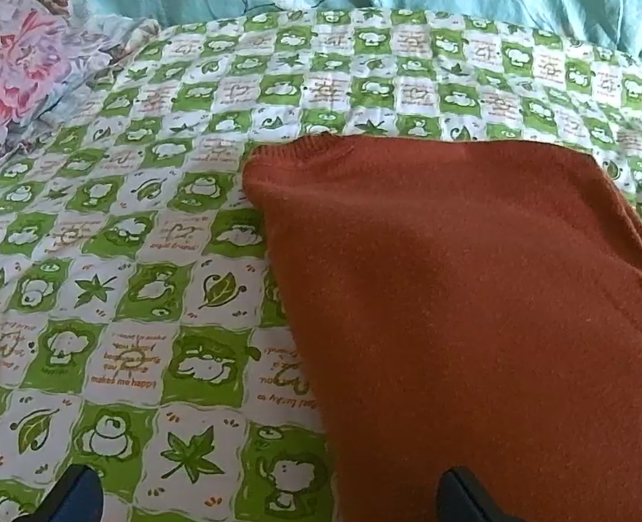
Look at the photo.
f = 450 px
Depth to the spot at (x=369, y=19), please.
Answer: ~17.4 inches.
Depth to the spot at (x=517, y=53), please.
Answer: ~16.8 inches.
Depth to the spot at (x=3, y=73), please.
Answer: ~13.0 inches.
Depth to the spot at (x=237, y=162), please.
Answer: ~12.8 inches.
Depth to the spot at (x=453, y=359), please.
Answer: ~6.2 inches.
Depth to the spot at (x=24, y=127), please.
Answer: ~14.5 inches.
